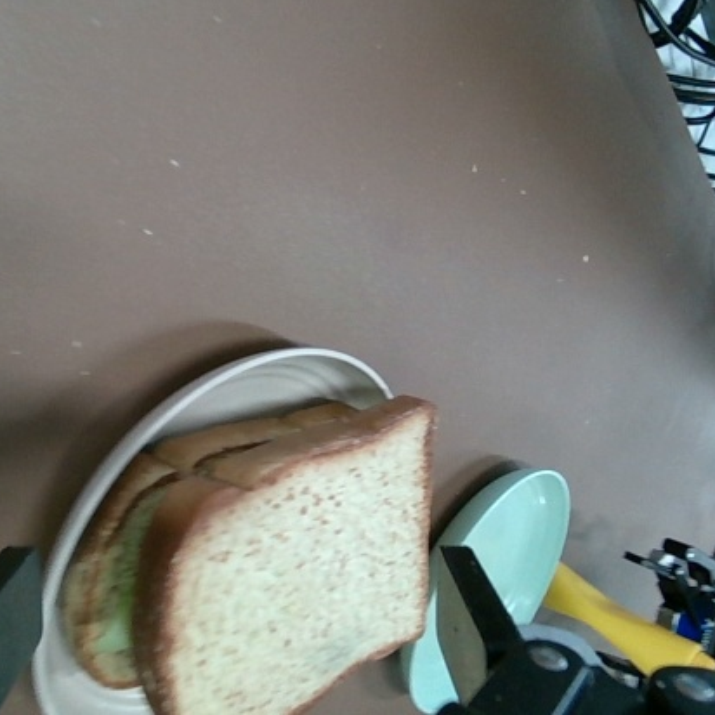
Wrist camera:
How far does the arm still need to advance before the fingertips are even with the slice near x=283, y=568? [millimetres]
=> ~68 millimetres.
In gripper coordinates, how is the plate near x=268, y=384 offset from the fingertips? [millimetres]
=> 3 millimetres right, 17 millimetres up, 131 millimetres forward.
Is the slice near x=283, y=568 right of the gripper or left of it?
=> Right.
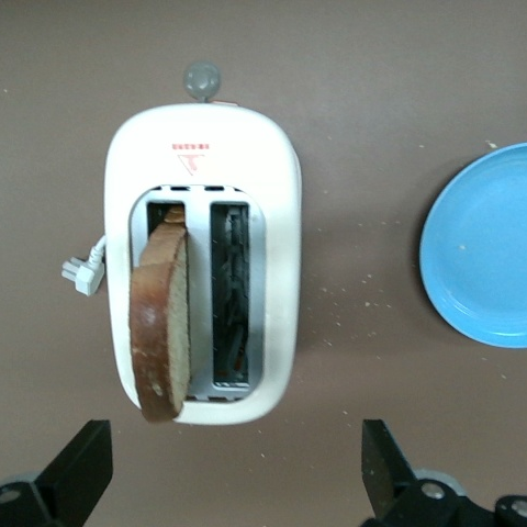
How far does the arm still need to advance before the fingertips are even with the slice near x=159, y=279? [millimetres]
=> ~58 millimetres.
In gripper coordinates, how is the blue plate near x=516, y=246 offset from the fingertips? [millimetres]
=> 258 millimetres right, 62 millimetres up, 260 millimetres forward.
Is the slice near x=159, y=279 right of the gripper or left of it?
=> Left.
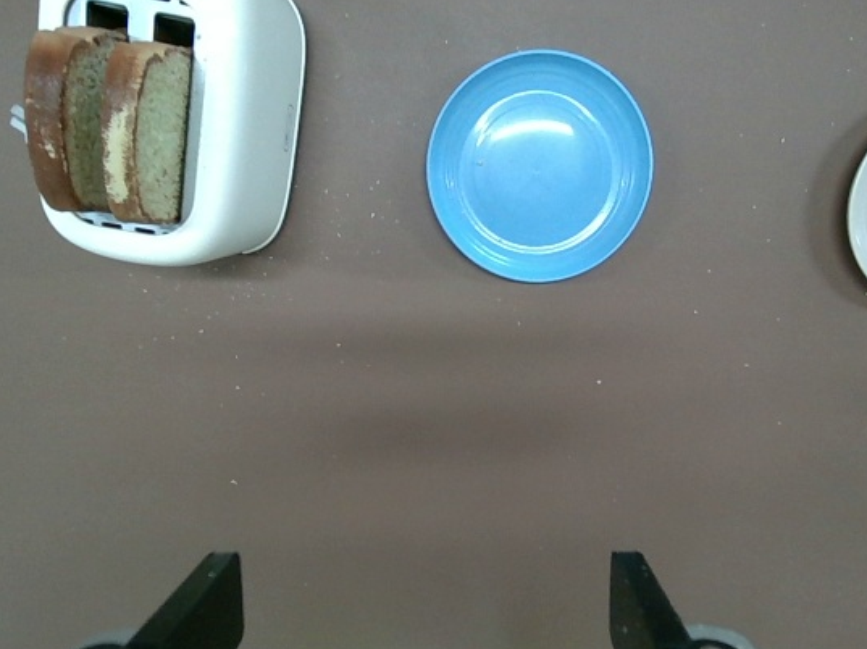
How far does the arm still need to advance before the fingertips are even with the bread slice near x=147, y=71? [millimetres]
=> ~193 millimetres.
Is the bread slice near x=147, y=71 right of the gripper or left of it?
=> Left.
